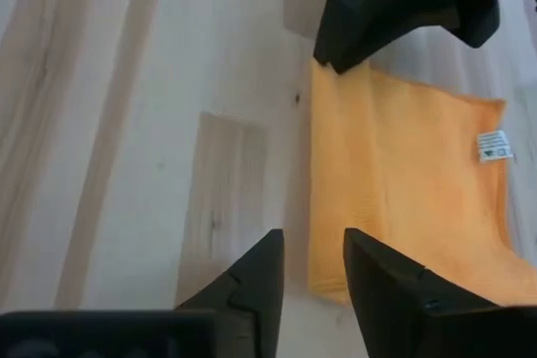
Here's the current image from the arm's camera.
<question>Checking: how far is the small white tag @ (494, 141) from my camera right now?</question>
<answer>About 0.259 m from the camera.</answer>
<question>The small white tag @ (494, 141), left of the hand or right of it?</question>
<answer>Right, judging by the image.</answer>
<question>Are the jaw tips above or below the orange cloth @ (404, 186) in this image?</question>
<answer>In the image, the jaw tips are below the orange cloth @ (404, 186).</answer>
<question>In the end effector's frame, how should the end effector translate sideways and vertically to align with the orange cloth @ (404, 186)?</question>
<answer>You'd move 0.067 m right and 0.021 m down.</answer>
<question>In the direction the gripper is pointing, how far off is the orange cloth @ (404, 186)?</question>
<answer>Estimated 0.102 m.</answer>
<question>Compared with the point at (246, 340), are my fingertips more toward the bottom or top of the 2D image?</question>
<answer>The fingertips are nearer the top of the 2D image than the point at (246, 340).</answer>
